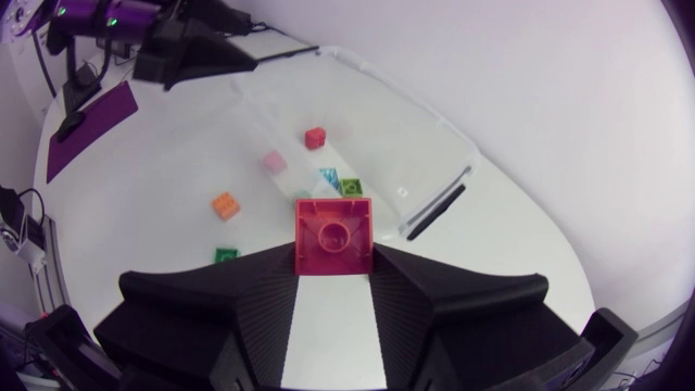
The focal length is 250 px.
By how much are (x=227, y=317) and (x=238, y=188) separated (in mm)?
369

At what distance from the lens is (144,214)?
0.317 m

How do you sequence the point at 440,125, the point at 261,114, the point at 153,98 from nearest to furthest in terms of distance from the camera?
1. the point at 261,114
2. the point at 440,125
3. the point at 153,98

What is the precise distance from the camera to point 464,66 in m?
0.460

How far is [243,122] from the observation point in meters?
0.471

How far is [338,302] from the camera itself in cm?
30.0

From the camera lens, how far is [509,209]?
0.444m

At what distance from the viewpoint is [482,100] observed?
1.554 ft

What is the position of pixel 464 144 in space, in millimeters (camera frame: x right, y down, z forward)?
(148, -44, 260)

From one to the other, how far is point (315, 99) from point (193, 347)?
0.407 m

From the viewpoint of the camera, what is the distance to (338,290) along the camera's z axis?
12.18 inches

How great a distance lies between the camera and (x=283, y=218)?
361mm

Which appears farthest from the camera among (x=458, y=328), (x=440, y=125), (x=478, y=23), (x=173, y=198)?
(x=478, y=23)

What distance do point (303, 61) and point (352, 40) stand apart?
1.266ft

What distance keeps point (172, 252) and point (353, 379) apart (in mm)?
306

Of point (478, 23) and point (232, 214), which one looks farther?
point (478, 23)

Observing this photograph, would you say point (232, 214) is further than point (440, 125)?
Yes

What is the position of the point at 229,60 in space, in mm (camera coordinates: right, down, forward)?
(-86, -97, 165)

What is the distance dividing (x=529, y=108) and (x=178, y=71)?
59.4 centimetres

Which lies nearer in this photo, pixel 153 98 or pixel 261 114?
pixel 261 114

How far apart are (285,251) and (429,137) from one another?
0.856 feet

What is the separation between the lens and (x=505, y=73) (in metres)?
0.396

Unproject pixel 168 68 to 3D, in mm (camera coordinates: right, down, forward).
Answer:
(-125, -85, 138)
